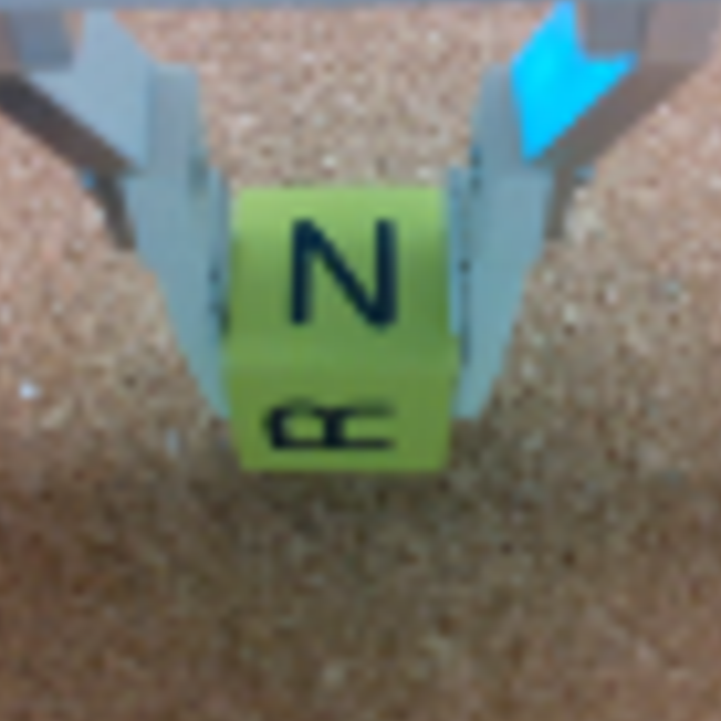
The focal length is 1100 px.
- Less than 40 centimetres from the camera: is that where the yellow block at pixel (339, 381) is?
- Yep
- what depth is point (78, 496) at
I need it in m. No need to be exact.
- 0.20 metres
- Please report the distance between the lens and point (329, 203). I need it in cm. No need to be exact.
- 18 centimetres
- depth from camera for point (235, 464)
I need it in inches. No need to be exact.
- 8 inches
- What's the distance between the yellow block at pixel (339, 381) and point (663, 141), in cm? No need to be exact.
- 12 centimetres
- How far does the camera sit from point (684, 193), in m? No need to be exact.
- 0.24 metres
